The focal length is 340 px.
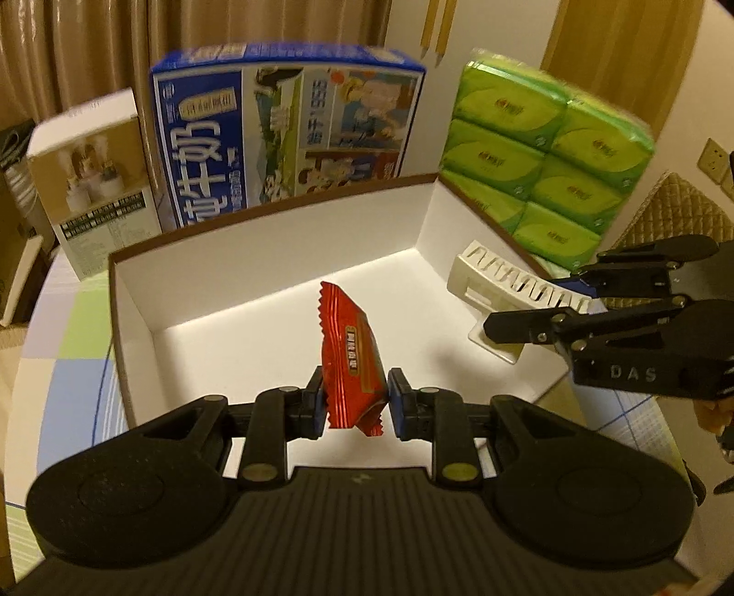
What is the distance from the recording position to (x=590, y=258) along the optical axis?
42.6 centimetres

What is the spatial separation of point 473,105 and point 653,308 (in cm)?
33.6

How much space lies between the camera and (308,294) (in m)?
0.366

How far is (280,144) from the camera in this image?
33.0 cm

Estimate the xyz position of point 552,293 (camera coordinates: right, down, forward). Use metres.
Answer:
(0.107, 0.001, 0.169)

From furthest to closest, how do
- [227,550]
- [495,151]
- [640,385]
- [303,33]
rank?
[303,33] → [495,151] → [640,385] → [227,550]

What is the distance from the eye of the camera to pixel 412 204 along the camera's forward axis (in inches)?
14.59

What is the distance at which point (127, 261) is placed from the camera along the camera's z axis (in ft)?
0.749

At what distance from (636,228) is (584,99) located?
1.874 feet

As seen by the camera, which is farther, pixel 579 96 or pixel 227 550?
pixel 579 96

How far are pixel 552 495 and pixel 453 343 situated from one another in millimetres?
312

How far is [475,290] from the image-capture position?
0.188 m

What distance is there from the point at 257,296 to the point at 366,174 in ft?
0.621

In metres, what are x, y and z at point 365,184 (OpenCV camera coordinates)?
(0.005, -0.103, 0.319)

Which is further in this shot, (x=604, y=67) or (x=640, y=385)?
(x=604, y=67)

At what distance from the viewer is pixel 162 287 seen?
0.269m

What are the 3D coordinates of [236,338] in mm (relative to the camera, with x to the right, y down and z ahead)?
(-122, 46, 318)

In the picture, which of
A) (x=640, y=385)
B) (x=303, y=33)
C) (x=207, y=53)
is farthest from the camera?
(x=303, y=33)

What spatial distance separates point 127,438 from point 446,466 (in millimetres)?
72

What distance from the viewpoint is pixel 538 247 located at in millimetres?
460

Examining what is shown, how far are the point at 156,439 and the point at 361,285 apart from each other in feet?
1.075

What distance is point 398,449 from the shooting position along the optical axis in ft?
0.887

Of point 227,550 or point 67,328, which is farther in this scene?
point 67,328
